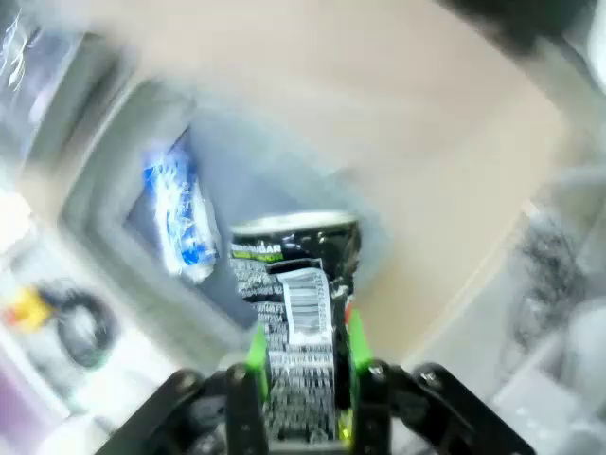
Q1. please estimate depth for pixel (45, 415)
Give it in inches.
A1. 20.0 inches

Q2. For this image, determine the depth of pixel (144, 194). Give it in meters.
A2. 0.372 meters

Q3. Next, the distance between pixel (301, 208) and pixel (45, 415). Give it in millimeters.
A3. 720 millimeters

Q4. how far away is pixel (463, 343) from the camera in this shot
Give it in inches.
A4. 16.2 inches

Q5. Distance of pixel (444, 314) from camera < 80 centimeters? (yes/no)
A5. yes

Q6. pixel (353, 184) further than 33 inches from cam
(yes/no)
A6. no

